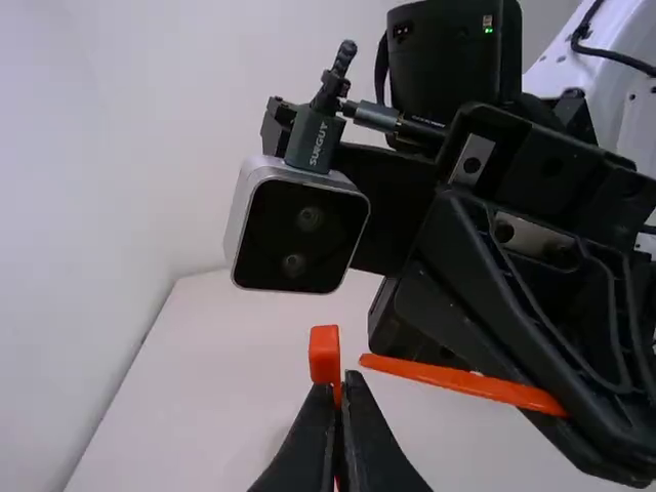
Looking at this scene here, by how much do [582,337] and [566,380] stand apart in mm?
34

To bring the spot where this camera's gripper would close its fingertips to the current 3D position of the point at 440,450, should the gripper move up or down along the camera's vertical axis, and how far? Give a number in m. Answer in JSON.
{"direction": "down", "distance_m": 0.196}

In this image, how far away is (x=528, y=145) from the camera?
0.425ft

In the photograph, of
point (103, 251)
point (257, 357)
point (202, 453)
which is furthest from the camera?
point (103, 251)

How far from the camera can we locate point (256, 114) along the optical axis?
0.874m

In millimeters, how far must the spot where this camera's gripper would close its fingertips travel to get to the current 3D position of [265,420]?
497

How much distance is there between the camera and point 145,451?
530 millimetres

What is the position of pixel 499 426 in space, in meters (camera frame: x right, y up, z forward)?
(0.193, -0.210, 0.470)

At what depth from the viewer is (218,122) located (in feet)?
2.865

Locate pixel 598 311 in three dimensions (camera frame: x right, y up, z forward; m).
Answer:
(0.072, -0.017, 0.109)

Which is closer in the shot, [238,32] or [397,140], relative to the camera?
[397,140]

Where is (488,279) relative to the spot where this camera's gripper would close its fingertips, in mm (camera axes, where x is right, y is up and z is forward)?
(39, 27, 9)

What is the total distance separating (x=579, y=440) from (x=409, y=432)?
45.2 cm

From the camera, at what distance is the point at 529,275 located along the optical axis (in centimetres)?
12.4

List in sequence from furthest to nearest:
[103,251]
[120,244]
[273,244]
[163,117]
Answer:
[163,117] → [120,244] → [103,251] → [273,244]

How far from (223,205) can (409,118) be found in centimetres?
83.2

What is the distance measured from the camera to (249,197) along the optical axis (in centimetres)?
12.0

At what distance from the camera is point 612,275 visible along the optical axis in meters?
0.117

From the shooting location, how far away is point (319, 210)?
0.426ft

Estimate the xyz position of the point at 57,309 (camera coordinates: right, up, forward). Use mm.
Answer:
(-407, -86, 578)

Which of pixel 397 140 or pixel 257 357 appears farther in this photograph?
pixel 257 357

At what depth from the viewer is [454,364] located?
0.162 metres

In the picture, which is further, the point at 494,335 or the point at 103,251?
the point at 103,251

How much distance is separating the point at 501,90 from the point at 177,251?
926 millimetres

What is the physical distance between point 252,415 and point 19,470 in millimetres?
268

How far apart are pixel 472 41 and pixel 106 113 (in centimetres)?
88.4

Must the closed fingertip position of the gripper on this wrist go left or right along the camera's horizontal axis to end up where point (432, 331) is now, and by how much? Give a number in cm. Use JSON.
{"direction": "right", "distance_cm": 2.9}
